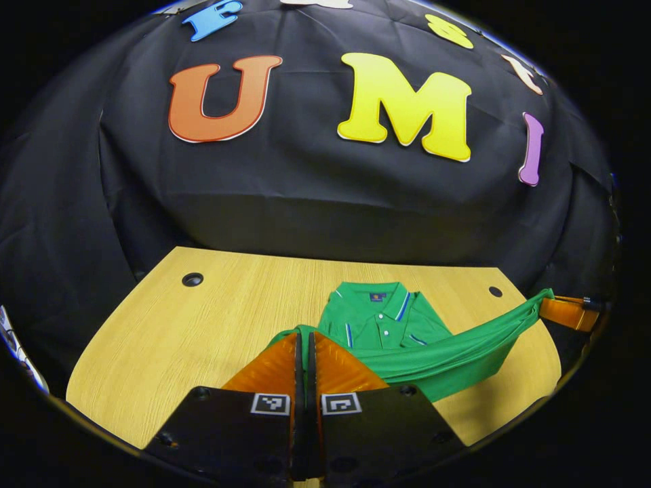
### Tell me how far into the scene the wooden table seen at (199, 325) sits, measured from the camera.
30.8 cm

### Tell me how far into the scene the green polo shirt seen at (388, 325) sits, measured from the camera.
35.1 cm

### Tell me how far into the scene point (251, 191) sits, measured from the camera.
45.5 cm

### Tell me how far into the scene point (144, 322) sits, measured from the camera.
27.7 cm

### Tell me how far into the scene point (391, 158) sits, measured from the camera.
43.0 cm

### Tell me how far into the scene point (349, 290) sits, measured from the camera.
43.3 cm

